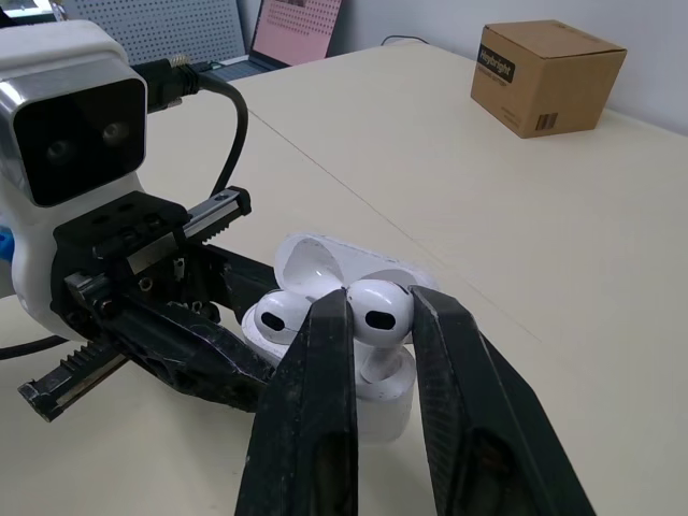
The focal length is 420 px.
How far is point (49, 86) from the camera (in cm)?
11.6
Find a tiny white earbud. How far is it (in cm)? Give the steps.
Position in the image: (281, 312)
Edges: (266, 339), (290, 292)
Span in the image = √((290 − 266)² + (339 − 292)²) = 53 px
Actual span ≈ 1.5 cm
Distance = focal length × actual span / span in the image = 420 × 1.5 / 53 = 11.9 cm
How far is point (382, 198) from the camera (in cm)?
42.2
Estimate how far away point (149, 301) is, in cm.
13.8
